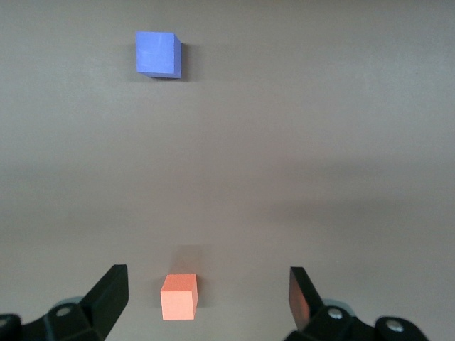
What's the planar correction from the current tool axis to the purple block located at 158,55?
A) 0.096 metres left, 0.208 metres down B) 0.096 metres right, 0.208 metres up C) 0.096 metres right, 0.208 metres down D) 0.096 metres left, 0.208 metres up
D
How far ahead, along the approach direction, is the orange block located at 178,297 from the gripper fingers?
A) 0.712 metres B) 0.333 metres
B
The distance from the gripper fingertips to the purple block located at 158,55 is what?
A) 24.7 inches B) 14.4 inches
B
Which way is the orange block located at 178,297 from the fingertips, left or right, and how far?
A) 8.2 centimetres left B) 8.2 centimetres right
A
